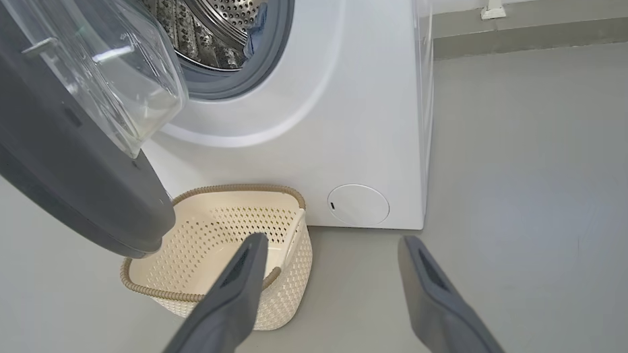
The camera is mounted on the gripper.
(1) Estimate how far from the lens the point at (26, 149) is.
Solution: 18.7 centimeters
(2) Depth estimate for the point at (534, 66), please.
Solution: 91.5 centimeters
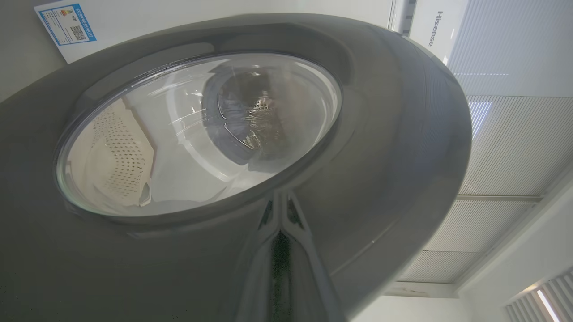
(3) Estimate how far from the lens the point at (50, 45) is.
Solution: 42.8 centimeters
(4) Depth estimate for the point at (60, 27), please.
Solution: 41.1 centimeters
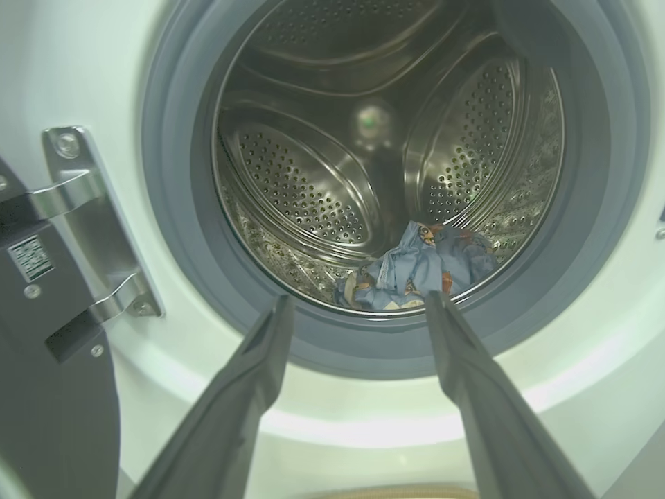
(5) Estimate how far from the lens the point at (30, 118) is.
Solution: 18.8 centimeters
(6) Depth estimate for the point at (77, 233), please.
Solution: 20.6 centimeters
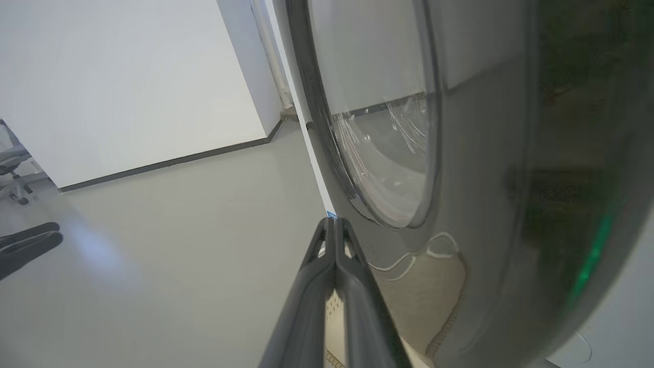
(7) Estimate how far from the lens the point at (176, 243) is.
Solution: 88.2 centimeters
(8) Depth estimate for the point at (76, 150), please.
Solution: 144.9 centimeters
